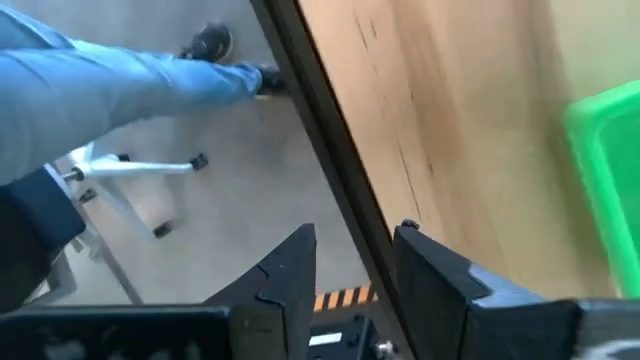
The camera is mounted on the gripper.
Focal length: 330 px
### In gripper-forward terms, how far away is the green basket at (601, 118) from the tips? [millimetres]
37 millimetres

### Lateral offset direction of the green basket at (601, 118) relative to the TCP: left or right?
right

